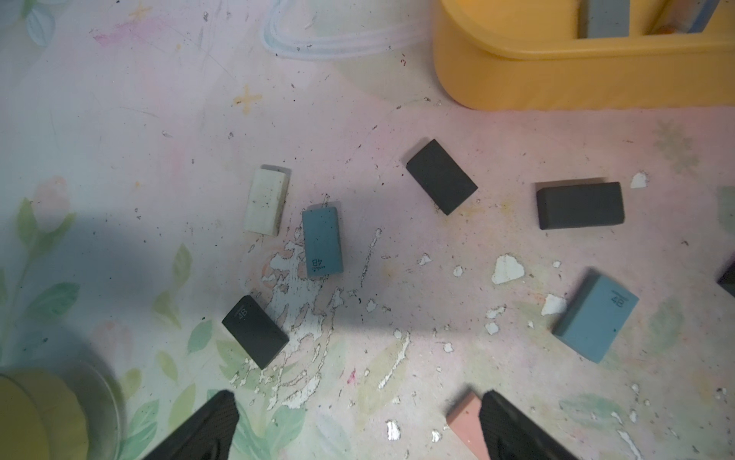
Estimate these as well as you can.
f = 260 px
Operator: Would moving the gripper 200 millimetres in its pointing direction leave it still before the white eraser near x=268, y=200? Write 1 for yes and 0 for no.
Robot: 0
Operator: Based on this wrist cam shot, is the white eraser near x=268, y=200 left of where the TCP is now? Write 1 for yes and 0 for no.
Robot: 1
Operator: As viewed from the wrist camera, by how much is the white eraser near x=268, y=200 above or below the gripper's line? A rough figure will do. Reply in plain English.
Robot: In the gripper's frame, the white eraser near x=268, y=200 sits relative to its pointing line, up or down, at 28 millimetres up.
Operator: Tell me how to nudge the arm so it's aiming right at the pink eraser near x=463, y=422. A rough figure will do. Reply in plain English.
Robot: The in-plane displacement between the gripper axis and the pink eraser near x=463, y=422 amounts to 63 millimetres to the right and 77 millimetres down.
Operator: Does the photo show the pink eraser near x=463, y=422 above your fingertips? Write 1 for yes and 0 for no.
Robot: 0.
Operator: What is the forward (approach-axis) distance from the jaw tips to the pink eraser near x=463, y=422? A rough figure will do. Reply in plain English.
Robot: In the pointing direction, the distance still to close between the jaws and the pink eraser near x=463, y=422 is 32 millimetres.
